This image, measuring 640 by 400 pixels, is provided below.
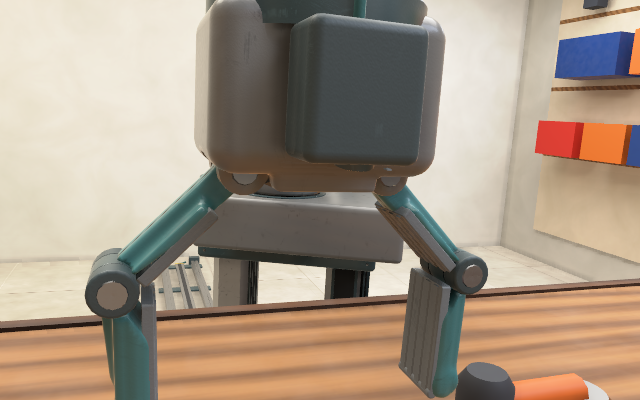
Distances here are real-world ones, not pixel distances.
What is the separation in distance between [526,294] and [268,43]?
694mm

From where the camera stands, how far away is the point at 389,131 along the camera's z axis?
13.1cm

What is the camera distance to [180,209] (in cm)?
15.9

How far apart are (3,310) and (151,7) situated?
6.663 feet

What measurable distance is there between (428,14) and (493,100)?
0.92m

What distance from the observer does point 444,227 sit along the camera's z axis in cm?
443.4

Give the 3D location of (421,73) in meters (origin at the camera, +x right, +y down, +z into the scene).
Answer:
(0.026, -0.032, 0.131)

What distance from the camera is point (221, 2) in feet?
0.45

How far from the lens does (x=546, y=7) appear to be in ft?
13.55

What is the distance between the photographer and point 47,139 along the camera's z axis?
3.33 meters

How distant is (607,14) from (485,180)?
153.6 cm

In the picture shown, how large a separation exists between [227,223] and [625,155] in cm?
309.4

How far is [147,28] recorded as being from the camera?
3405 millimetres

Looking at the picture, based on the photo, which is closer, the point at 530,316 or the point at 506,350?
the point at 506,350

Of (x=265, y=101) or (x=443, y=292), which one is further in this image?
(x=443, y=292)

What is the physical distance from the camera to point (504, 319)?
0.64m

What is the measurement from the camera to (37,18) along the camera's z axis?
125.74 inches

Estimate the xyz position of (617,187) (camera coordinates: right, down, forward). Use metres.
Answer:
(2.001, -0.084, 3.495)

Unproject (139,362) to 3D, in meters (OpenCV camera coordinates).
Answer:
(-0.054, 0.049, 0.155)

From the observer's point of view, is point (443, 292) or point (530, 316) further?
point (530, 316)

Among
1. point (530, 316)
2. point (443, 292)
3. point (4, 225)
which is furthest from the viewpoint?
point (4, 225)

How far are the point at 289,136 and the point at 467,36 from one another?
441.2 cm

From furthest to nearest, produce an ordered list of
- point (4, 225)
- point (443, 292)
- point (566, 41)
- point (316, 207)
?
point (566, 41) → point (4, 225) → point (316, 207) → point (443, 292)
